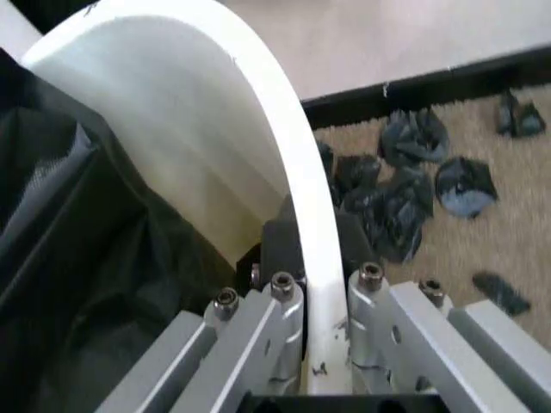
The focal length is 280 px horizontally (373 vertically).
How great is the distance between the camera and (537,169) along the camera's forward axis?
13.45 inches

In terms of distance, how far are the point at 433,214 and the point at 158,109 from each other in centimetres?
34.7

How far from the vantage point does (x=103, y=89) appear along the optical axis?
166 millimetres

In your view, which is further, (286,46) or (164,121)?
(286,46)

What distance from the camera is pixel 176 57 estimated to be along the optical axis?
142 mm

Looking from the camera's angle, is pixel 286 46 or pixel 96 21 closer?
pixel 96 21

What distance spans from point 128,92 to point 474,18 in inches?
14.16

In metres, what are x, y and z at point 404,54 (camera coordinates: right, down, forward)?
(0.166, -0.145, 0.351)

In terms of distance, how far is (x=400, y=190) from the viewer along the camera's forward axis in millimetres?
389

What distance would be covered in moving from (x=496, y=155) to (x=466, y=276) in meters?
0.132

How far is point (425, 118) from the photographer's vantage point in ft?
1.329

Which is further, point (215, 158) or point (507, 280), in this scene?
point (507, 280)

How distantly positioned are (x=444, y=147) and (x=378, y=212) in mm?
114

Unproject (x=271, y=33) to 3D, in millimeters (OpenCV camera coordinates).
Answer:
(-1, -160, 343)

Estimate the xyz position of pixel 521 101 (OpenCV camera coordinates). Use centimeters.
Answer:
(33.1, -10.7, 37.0)

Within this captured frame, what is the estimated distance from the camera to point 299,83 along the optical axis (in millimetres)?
398

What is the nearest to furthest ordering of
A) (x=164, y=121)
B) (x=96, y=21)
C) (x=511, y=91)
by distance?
1. (x=96, y=21)
2. (x=164, y=121)
3. (x=511, y=91)

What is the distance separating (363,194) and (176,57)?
31.7 centimetres

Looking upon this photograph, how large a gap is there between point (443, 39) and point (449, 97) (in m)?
0.086

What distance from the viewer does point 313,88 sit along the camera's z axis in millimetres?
404

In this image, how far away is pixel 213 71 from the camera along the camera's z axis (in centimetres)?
13.5

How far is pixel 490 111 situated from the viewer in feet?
1.253

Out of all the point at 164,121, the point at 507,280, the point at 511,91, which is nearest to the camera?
the point at 164,121
